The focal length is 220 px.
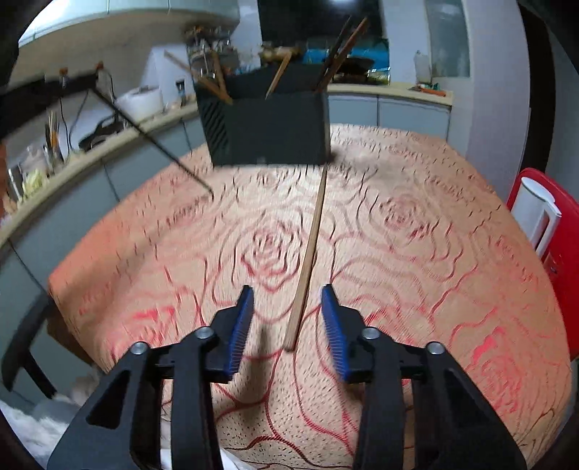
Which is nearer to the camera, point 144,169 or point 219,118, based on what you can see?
point 219,118

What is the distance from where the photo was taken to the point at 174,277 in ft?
0.596

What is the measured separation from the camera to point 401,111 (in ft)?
2.819

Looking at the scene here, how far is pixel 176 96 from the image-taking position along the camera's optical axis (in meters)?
1.060

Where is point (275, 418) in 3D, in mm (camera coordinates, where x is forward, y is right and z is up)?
(91, -7, -98)

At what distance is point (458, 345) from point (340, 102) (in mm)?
1143

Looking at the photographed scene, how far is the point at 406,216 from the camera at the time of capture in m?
0.213

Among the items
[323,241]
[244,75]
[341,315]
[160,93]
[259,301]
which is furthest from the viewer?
[160,93]

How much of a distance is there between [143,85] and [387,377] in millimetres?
1654

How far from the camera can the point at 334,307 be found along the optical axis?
0.327ft

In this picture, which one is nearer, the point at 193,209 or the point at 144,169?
the point at 193,209

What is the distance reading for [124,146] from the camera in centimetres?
59.1

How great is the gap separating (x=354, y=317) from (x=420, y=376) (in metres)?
0.040

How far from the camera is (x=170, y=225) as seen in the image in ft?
0.812

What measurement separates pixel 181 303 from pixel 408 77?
1747mm

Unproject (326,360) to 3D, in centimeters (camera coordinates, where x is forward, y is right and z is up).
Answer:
(11.7, 2.3, -7.3)

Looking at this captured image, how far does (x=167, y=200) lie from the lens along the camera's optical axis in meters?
0.307

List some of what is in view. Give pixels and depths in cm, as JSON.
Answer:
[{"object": "table", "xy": [434, 253], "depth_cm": 16.9}, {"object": "light wooden chopstick", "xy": [307, 260], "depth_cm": 18.2}, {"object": "holder", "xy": [267, 126], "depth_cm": 30.4}]
